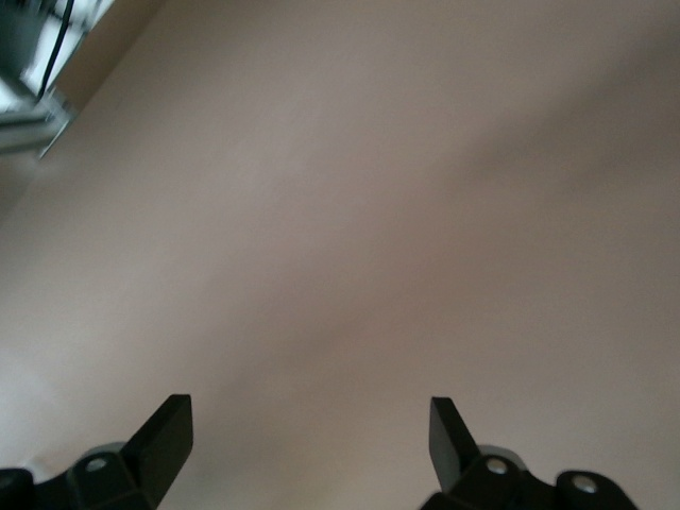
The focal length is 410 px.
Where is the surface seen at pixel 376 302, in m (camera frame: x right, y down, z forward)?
(0.043, 0.058, 0.524)

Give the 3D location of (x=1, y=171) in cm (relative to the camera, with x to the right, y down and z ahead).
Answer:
(-47.7, -11.9, 57.0)

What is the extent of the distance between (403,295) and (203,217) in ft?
0.90

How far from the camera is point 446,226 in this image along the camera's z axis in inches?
18.22

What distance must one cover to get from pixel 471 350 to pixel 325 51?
38.9 cm

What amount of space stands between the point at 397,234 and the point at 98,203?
40.7 centimetres

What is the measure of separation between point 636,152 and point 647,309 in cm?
17.9

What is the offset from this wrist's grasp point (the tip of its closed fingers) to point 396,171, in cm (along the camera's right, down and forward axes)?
(7.0, -15.3, 28.6)

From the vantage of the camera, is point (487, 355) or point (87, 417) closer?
point (487, 355)

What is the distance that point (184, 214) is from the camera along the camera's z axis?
53.3cm

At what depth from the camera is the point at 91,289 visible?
62.8 centimetres

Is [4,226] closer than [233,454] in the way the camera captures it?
Yes

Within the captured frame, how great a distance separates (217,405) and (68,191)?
393 millimetres

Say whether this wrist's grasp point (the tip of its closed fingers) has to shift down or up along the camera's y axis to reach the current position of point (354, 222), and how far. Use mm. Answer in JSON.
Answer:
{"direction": "up", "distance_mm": 100}

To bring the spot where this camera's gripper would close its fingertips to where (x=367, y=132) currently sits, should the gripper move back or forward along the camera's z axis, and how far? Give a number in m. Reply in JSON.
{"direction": "forward", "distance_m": 0.275}

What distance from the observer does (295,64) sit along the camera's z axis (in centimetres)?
42.6

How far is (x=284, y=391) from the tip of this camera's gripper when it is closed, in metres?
0.49

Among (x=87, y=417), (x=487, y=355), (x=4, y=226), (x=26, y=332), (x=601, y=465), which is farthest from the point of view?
(x=87, y=417)

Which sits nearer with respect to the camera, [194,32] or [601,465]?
[194,32]

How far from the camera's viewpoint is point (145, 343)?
2.140 feet

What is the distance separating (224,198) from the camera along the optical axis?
1.672ft

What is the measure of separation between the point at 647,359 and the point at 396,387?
30.5cm

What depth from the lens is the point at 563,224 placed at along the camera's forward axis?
0.43 m

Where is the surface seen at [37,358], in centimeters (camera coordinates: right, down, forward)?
(-54.9, 18.4, 73.2)

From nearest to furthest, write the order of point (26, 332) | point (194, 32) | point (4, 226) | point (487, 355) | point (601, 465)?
1. point (194, 32)
2. point (487, 355)
3. point (601, 465)
4. point (4, 226)
5. point (26, 332)

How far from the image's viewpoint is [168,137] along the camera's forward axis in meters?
0.49

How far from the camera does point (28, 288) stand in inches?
26.00
